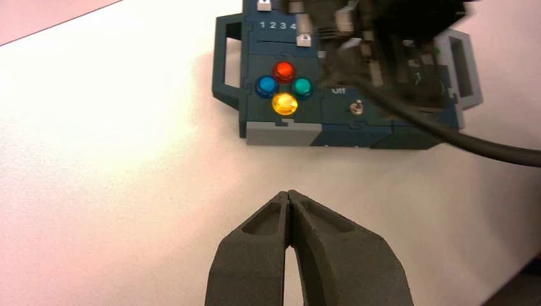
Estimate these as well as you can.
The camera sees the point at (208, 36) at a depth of 48 cm.
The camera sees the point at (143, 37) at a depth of 47 cm.
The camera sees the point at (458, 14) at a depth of 18 cm.
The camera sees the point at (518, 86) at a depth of 52 cm.
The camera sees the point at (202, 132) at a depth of 44 cm.
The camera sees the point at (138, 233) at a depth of 39 cm.
